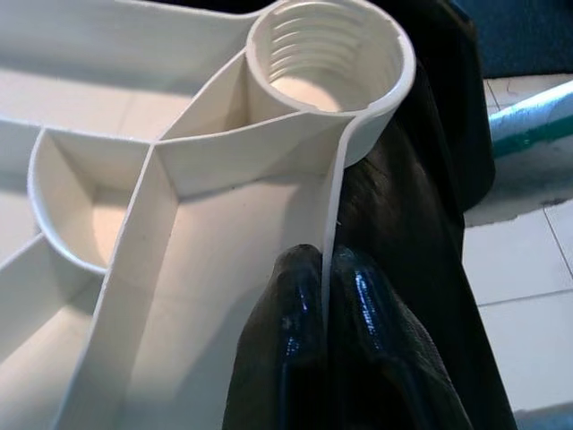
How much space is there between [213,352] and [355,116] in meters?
0.083

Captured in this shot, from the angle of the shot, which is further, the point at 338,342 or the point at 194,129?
the point at 194,129

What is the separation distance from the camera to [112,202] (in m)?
0.126

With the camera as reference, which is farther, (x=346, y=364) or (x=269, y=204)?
(x=269, y=204)

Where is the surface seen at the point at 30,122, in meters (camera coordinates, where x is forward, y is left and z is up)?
(0.120, 0.087, 0.031)

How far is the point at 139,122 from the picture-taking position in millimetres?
136

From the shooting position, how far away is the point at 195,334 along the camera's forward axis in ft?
0.381

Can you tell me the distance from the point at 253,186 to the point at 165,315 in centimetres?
5.0

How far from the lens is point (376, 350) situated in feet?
0.214

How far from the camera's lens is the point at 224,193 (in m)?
0.124

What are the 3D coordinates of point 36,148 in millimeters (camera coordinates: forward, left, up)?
(111, 78, 21)

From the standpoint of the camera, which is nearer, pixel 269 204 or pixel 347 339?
pixel 347 339

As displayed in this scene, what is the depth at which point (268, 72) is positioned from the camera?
0.424 ft

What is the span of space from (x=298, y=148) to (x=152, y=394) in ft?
0.277

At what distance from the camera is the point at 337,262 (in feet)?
0.236

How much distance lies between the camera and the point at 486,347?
10.2 centimetres

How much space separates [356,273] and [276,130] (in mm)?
63

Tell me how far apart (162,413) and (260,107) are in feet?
0.322

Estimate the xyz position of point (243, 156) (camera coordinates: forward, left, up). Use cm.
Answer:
(12.3, 1.6, 2.0)

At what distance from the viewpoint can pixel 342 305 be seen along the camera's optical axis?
7.0cm

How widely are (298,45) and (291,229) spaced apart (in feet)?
0.215
